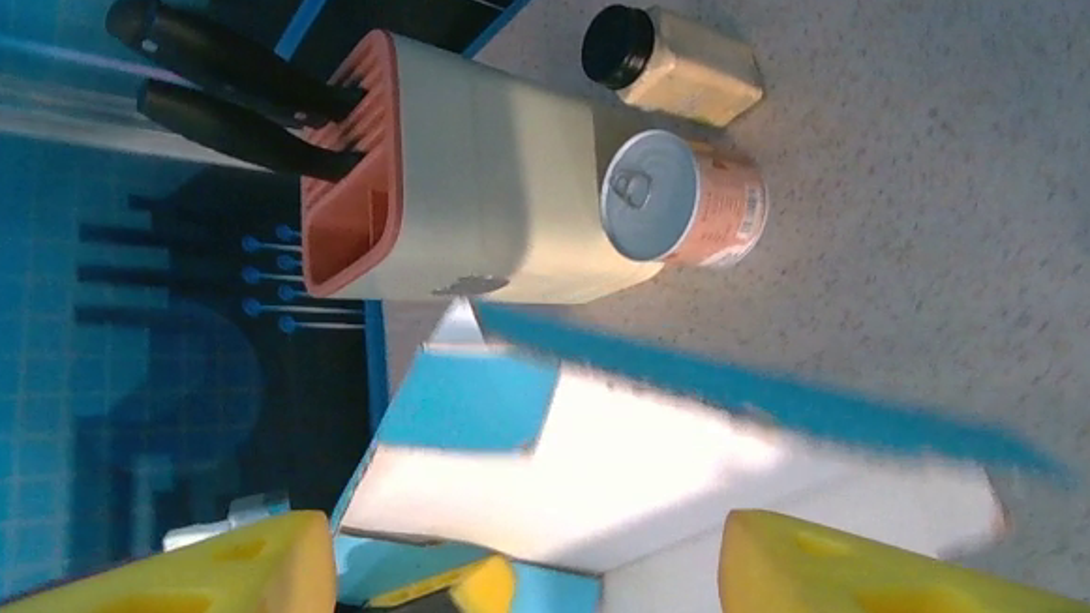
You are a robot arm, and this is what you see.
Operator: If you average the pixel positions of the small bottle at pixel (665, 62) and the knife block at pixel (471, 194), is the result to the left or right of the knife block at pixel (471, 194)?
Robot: right
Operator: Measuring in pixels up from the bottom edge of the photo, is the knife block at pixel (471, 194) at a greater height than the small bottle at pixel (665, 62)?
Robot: no
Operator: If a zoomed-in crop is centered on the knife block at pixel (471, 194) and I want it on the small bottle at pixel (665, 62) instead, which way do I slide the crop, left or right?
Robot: right
